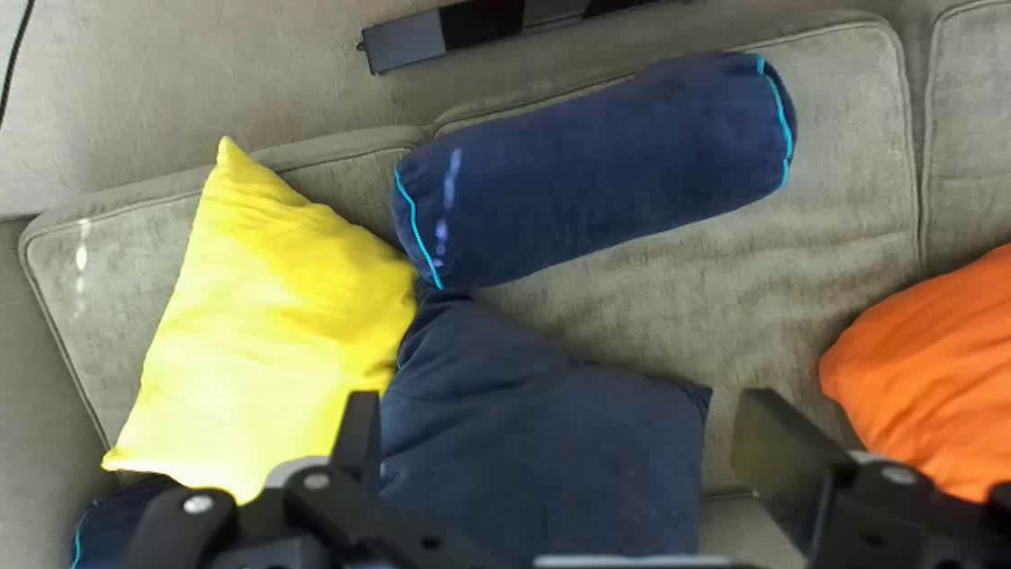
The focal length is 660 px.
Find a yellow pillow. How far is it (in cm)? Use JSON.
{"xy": [289, 313], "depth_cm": 73.6}
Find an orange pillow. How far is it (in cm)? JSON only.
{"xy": [916, 367], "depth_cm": 72.3}
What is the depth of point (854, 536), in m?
0.093
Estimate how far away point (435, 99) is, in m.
1.207
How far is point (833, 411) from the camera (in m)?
0.849
